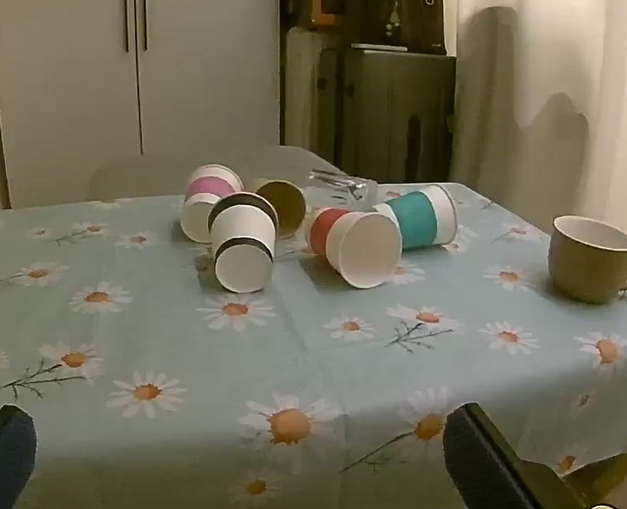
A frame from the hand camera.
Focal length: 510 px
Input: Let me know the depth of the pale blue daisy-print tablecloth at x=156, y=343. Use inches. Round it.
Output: The distance from the camera to the pale blue daisy-print tablecloth at x=156, y=343 is 15 in.
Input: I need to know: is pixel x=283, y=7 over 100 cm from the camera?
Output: yep
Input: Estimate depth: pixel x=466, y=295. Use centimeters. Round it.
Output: The camera sees pixel x=466, y=295 at a depth of 50 cm.
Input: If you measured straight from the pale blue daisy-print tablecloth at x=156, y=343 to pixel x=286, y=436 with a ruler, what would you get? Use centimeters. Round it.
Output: Measured point to point, the pale blue daisy-print tablecloth at x=156, y=343 and pixel x=286, y=436 are 14 cm apart.
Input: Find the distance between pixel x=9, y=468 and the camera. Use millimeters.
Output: From where the picture was taken, pixel x=9, y=468 is about 83 mm away.
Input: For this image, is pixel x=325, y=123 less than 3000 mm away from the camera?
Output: yep
